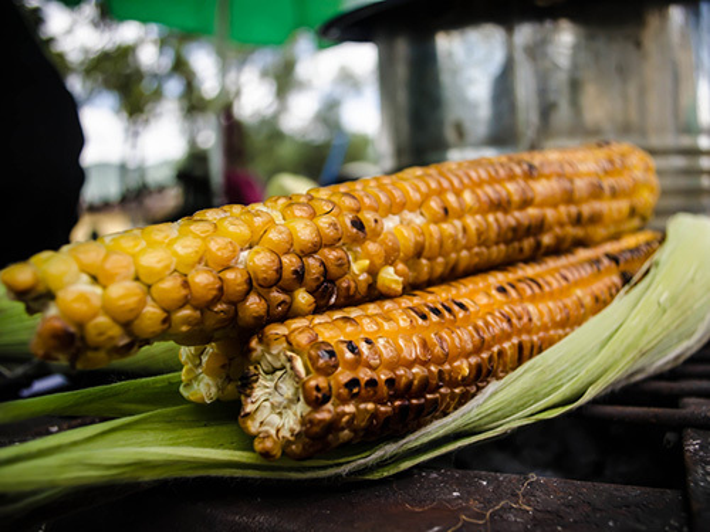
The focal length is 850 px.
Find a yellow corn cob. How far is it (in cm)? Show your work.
Location: (421, 351)
Edge pixels: (242, 419), (659, 240)
Size in the image = sqrt((659 - 242)^2 + (419 - 240)^2) = 454 px
Real size ≈ 15.5 cm
Distance = focal length * real size / size in the image = 850 * 15.5 / 454 = 29.0 cm
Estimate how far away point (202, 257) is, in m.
0.266
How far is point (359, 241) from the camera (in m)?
0.308
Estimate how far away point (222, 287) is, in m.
0.265
